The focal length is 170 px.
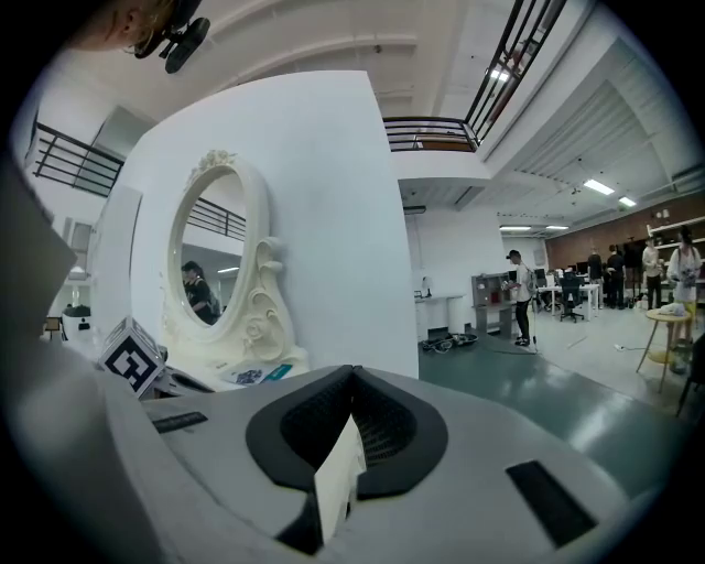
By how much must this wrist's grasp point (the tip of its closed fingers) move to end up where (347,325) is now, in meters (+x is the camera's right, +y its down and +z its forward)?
(-0.006, 0.059, 0.306)

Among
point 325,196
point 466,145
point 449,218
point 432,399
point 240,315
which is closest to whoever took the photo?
point 432,399

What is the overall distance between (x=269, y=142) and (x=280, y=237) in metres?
0.40

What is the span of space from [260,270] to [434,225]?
3.34 meters

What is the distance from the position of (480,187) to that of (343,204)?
117.42 inches

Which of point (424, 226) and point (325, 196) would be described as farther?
point (424, 226)

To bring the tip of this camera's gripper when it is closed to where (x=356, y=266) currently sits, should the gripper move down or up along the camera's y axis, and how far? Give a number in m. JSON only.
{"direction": "up", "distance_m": 0.092}

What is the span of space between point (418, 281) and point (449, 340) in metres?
1.20

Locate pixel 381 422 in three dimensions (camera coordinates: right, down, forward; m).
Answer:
(0.016, 0.077, 0.073)

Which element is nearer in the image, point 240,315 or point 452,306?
point 240,315

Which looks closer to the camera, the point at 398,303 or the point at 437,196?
the point at 398,303

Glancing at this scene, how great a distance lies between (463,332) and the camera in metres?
2.51

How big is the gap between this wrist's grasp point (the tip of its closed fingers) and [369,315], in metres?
0.31

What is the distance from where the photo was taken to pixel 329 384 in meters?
0.09

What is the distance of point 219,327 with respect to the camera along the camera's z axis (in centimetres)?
39.8

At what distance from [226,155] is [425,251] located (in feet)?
10.34

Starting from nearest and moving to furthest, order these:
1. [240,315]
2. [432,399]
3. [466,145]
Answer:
1. [432,399]
2. [240,315]
3. [466,145]

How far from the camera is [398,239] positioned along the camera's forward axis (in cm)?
41.2

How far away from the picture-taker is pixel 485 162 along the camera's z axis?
1720 millimetres

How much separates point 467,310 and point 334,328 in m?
3.43

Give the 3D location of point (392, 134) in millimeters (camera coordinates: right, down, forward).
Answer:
(632, -2307, 2078)

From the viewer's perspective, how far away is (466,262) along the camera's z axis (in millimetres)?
2895

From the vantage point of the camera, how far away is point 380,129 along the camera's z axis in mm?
433

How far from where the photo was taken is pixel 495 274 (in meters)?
2.80

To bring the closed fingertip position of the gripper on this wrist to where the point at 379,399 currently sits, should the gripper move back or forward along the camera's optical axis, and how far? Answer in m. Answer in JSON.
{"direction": "back", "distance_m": 0.029}

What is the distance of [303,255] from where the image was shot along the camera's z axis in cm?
43.6

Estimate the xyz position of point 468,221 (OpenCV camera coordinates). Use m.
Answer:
(2.377, -1.217, 2.892)
